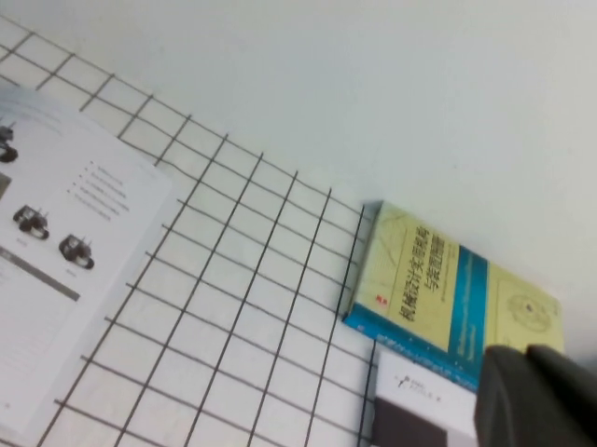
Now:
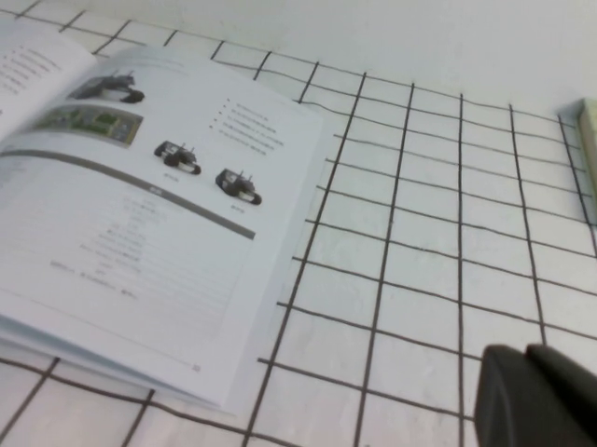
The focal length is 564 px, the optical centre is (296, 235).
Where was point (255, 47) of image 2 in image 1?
[138, 89]
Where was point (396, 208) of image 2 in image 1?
[201, 281]
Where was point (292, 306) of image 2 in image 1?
[91, 361]
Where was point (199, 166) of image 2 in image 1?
[48, 231]
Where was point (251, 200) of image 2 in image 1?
[85, 265]
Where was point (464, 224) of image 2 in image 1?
[246, 303]
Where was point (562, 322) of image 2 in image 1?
[280, 391]
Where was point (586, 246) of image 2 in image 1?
[325, 332]
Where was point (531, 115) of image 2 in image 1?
[341, 204]
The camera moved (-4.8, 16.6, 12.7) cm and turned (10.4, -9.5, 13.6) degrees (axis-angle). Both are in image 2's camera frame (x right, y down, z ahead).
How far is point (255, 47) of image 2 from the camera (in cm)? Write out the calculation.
Match in image 1: (138, 89)
Lens distortion: small
With the camera's turn undone = (138, 89) rotated by (-10.4, 9.5, -13.6) degrees = (221, 225)
Parallax in y = 225 − 47 = 178 px
Pixels from centre = 225 − 235 = -10 px
Depth = (focal length × move down − pixels from centre × move ahead) / parallax = (564 × 16.6 − (-10) × 12.7) / 178 = (9362.4 − (-127)) / 178 = 9489.4 / 178 = 53.3 cm
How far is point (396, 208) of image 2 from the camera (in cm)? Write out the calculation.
Match in image 1: (201, 281)
Lens distortion: small
With the camera's turn undone = (201, 281) rotated by (-10.4, 9.5, -13.6) degrees = (319, 395)
Parallax in y = 395 − 208 = 187 px
Pixels from centre = 395 − 235 = 160 px
Depth = (focal length × move down − pixels from centre × move ahead) / parallax = (564 × 16.6 − 160 × 12.7) / 187 = (9362.4 − 2032) / 187 = 7330.4 / 187 = 39.2 cm
